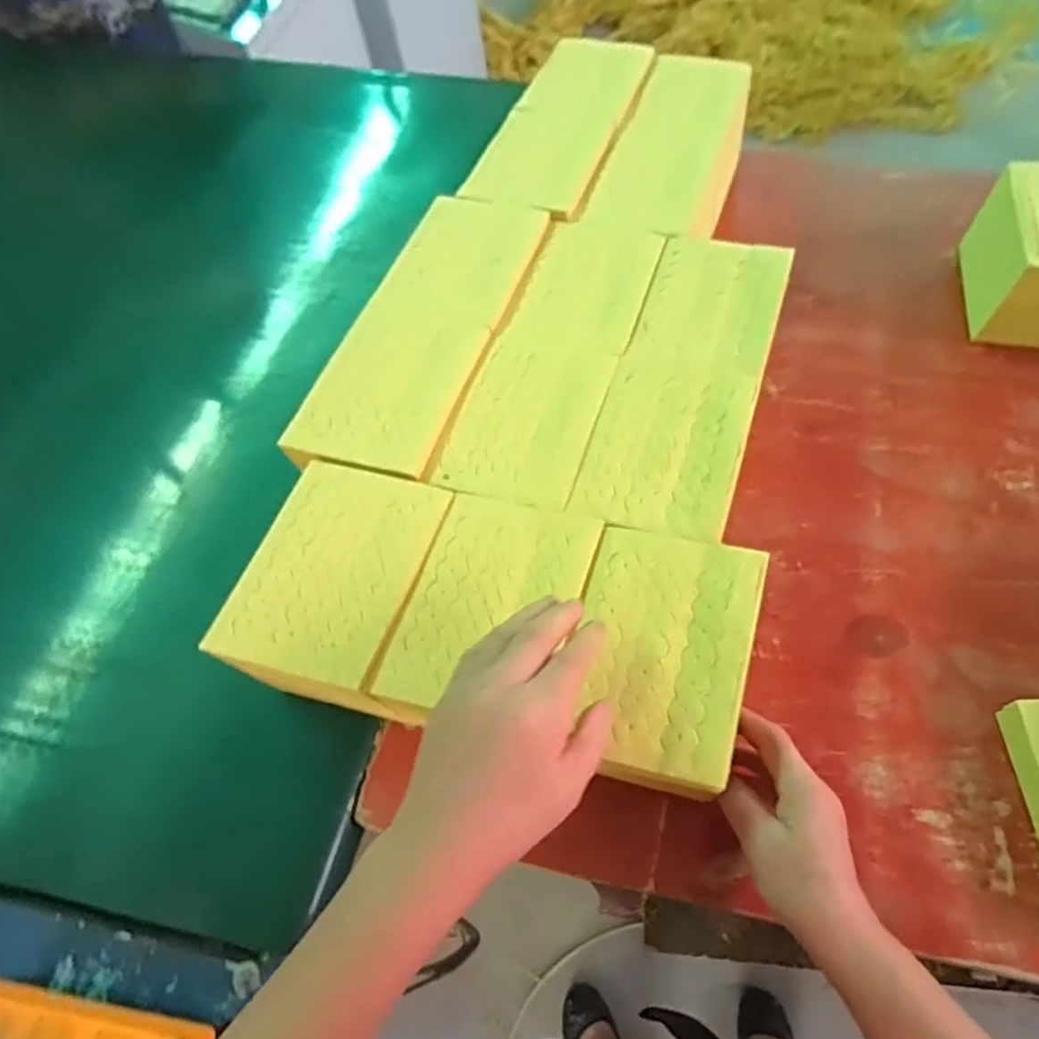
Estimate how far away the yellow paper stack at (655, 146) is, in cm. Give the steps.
Edges: (701, 57), (647, 230)
Physical span ~ 20.1 cm
Span in pixels = sqrt((701 - 647)**2 + (230 - 57)**2) = 181 px
Focal length ~ 650 px
Depth = focal length * physical span / span in pixels = 650 * 20.1 / 181 = 72.2 cm
